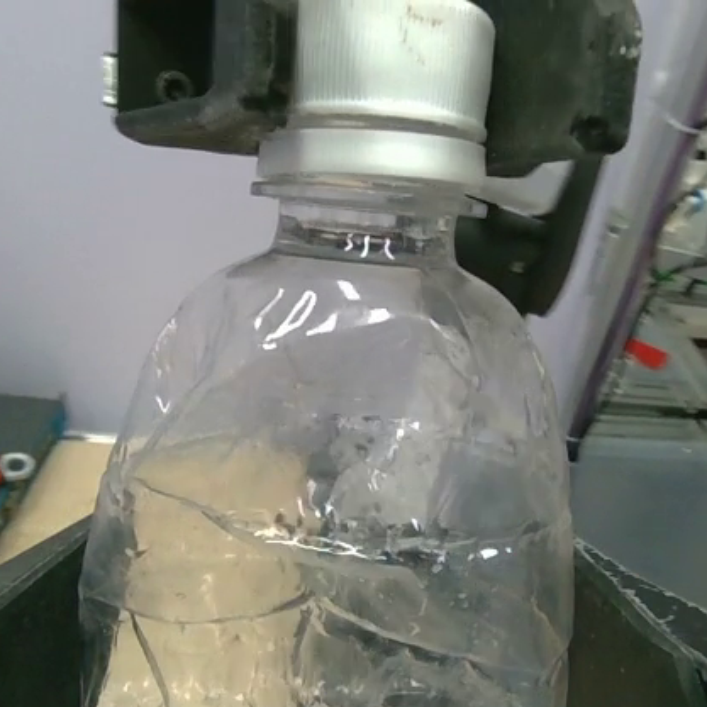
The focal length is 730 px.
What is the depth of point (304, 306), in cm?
9.2
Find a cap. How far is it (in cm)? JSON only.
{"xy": [392, 55], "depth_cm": 8.6}
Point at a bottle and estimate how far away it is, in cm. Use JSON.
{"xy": [326, 584], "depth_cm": 9.2}
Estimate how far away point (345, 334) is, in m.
0.091
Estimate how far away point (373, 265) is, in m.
0.093
